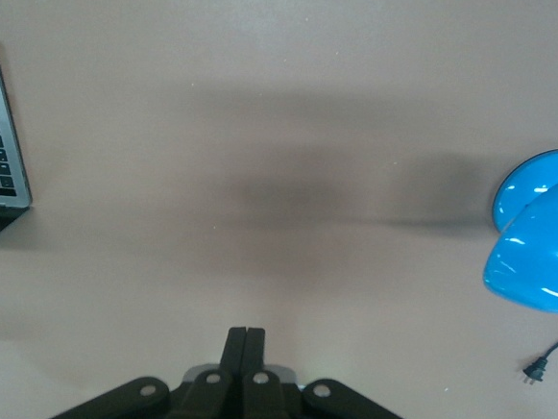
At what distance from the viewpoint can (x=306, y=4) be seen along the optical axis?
1.316 feet

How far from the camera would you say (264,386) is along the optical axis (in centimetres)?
11.2

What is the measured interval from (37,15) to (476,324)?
2.389 ft

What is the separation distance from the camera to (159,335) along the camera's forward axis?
0.609 meters

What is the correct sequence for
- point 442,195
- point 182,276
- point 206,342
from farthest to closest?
point 206,342
point 182,276
point 442,195

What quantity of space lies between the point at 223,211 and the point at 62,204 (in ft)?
0.730

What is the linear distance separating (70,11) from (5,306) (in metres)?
0.466

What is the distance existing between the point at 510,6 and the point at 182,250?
0.493m

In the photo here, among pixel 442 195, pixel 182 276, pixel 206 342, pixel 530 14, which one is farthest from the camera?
pixel 206 342

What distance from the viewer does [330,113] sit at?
451mm

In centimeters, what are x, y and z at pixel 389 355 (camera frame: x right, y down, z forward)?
(18.5, 24.5, 62.0)

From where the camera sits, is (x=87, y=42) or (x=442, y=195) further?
(x=442, y=195)

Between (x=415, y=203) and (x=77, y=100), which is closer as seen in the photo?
(x=77, y=100)

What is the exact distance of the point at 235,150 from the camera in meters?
0.471

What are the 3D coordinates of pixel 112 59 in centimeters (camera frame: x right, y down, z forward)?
(-19.2, -17.3, 42.6)

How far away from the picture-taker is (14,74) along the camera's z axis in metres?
0.434

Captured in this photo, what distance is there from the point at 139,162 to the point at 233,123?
0.135 metres

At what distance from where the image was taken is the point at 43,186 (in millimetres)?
494

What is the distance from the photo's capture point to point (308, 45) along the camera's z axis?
1.373 ft

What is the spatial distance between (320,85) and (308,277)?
0.273 m

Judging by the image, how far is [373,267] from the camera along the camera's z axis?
1.790 feet

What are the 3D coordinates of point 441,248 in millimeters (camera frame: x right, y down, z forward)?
(231, 56, 530)

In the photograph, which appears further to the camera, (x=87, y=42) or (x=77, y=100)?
(x=77, y=100)
